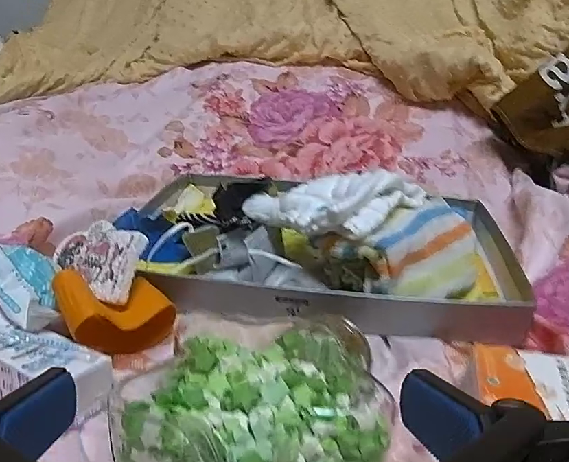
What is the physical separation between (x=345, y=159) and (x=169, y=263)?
0.31m

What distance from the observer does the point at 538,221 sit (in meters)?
0.48

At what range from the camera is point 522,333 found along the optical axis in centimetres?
33.7

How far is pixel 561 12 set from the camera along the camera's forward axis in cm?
65.6

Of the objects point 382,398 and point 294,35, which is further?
point 294,35

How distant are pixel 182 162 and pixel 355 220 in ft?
1.10

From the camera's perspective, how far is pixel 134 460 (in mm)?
222

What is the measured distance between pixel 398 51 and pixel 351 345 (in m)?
0.55

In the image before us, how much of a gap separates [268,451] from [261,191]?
9.86 inches

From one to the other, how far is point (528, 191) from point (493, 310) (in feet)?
0.84

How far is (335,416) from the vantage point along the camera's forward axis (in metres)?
0.23

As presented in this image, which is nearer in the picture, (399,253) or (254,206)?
(399,253)

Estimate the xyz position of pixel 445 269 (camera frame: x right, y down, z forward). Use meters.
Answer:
(0.125, 0.029, 0.382)

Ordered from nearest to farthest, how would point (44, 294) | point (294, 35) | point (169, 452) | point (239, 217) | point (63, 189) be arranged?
point (169, 452) < point (44, 294) < point (239, 217) < point (63, 189) < point (294, 35)

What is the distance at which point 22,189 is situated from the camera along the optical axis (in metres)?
0.45

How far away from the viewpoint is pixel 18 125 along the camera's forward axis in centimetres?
54.1

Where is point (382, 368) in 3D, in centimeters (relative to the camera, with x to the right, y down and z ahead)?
(6.4, 8.7, 31.6)

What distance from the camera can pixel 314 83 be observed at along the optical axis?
0.76m

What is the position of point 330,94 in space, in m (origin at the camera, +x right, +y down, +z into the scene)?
(0.070, -0.203, 0.740)

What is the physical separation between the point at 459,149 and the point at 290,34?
1.059 ft

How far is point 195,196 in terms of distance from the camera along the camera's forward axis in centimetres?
57.8

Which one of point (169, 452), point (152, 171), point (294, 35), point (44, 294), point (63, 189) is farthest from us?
point (294, 35)

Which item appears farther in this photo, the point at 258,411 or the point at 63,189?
the point at 63,189
